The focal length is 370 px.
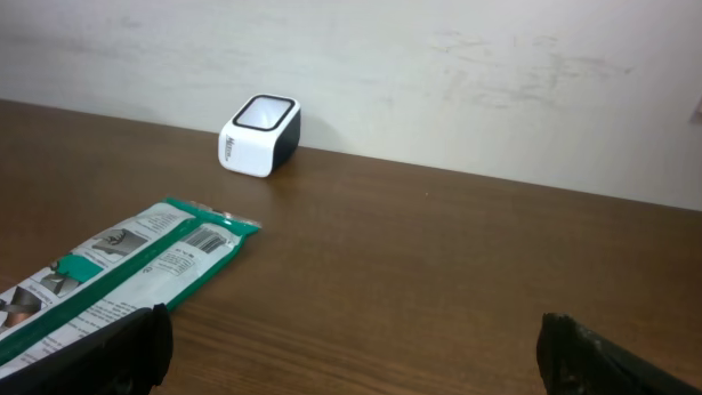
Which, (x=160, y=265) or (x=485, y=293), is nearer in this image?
(x=160, y=265)

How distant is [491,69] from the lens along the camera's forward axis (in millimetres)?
531

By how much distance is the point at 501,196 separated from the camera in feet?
1.791

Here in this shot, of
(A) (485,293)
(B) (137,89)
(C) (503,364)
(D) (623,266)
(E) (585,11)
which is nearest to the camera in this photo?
(C) (503,364)

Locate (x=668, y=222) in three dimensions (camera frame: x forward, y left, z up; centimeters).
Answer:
(52.0, -44.4, -3.4)

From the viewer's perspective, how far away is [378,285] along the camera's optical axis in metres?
0.361

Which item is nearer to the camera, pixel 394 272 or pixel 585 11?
pixel 394 272

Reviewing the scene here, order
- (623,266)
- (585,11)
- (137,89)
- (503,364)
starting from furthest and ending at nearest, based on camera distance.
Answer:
(137,89) → (585,11) → (623,266) → (503,364)

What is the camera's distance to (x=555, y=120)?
21.37 inches

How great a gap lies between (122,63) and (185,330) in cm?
57.7

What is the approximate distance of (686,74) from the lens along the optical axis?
48.2 centimetres

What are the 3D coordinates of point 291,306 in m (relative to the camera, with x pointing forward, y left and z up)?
(0.328, 0.053, -0.097)

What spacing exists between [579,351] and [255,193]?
45.5cm

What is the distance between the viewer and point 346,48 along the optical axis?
564mm

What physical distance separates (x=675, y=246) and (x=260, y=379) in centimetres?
51.7

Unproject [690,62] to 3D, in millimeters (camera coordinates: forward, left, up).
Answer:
(475, -433, 173)

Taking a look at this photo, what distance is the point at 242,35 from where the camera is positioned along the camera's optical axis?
1.935ft

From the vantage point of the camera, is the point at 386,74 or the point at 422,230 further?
the point at 386,74

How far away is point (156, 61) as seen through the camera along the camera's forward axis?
0.643 meters

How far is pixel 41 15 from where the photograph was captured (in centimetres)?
65.3

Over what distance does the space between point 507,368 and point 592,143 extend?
1.331 feet

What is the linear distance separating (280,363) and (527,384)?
0.187 m

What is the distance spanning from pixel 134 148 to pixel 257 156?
22.9cm
